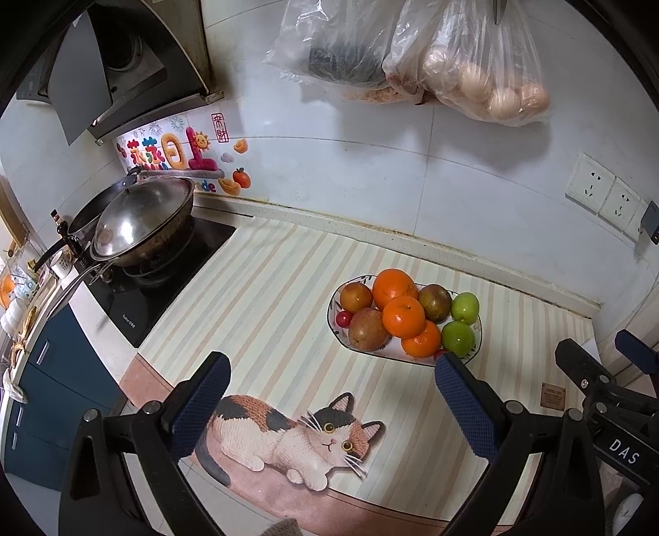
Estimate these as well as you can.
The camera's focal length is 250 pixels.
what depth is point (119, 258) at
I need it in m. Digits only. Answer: 0.391
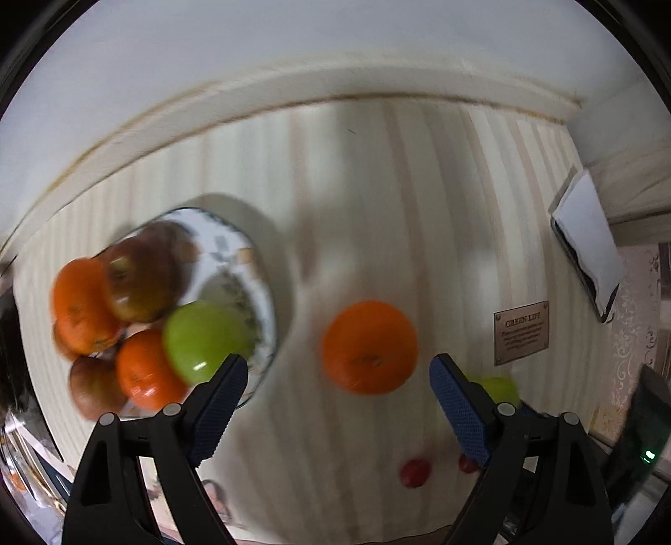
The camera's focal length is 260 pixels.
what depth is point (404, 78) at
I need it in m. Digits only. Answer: 0.159
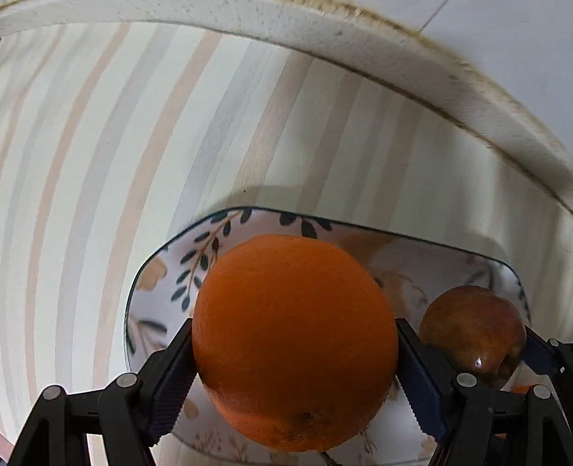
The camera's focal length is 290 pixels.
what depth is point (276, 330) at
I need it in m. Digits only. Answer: 0.079
